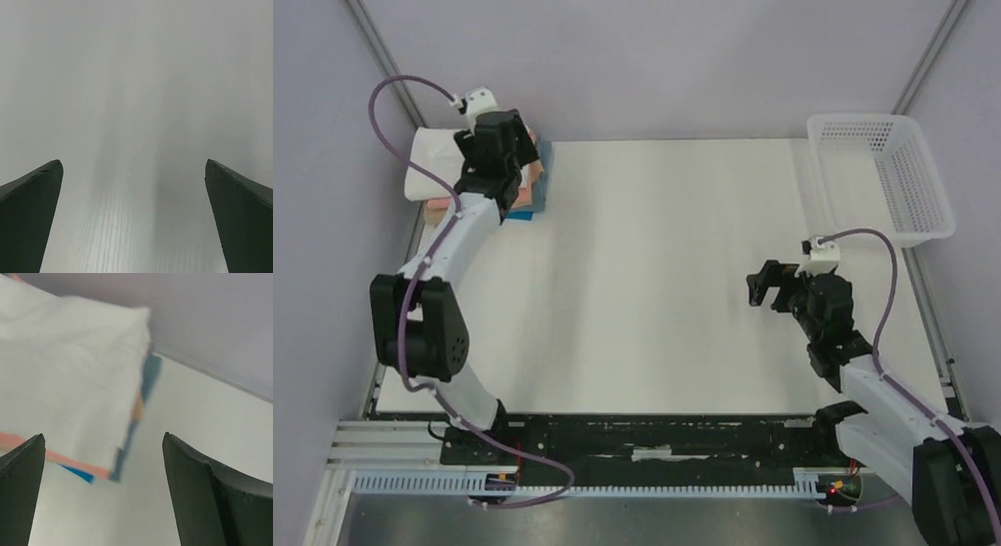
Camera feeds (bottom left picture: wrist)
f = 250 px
- How far is it from the folded white t-shirt seen at column 27, row 370 over to point column 182, row 288 (mm)? Reply in plain English.
- The straight-line distance between the folded white t-shirt seen at column 27, row 370 and point column 182, row 288 is 228 millimetres.
- How far does point column 92, row 441 sit from point column 33, row 301 (mm)? Reply in plain English.
- Going straight from point column 33, row 301 to point column 92, row 441 covers 216 millimetres.
- Range to point column 55, row 437 (mm)? Reply in plain English.
- Seen from the camera, point column 55, row 437 lies at a depth of 261 millimetres.
- I need the actual distance from point column 91, row 513 to point column 55, row 437, not the on-screen one. (Unit: mm) Reply in plain English.
- In the real scene, point column 91, row 513 and point column 55, row 437 are separated by 141 millimetres, point to point.
- is the folded white t-shirt seen at column 27, row 370 further away than 600 millimetres from cam
- no
- Would point column 92, row 441 be farther from the viewpoint than point column 91, row 513?
- no
- If you measured straight from point column 208, row 353 to point column 171, row 370 with a ruler, what would you get (mm)? Reply in plain English.
- The 3D distance between point column 208, row 353 and point column 171, row 370 comes to 66 millimetres.
- Estimate how far from the lens point column 208, row 353 is. (Unit: mm) Reply in plain English.
- The distance from the camera to point column 208, row 353 comes out to 425 millimetres.
